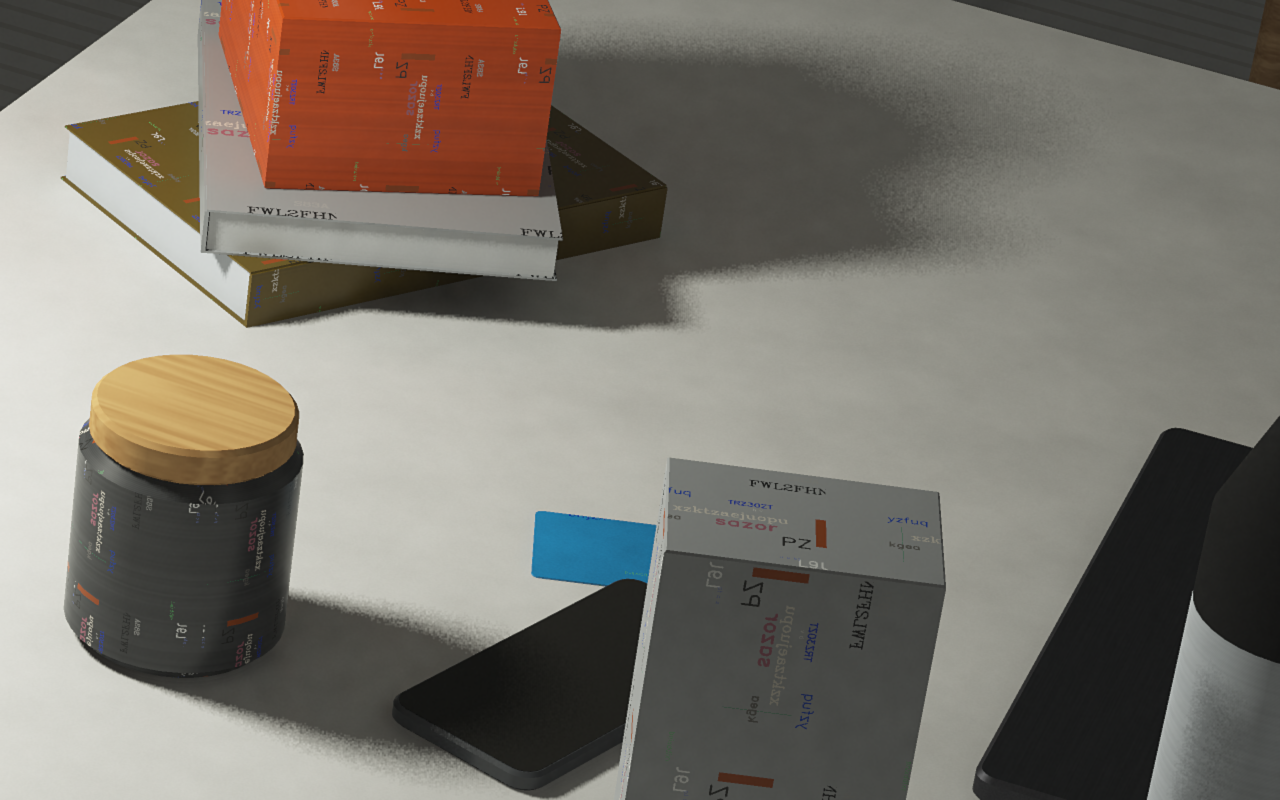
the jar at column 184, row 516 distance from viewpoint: 1.8 m
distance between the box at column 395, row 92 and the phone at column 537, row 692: 0.4 m
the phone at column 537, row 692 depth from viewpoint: 1.8 m
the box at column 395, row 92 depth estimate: 2.1 m
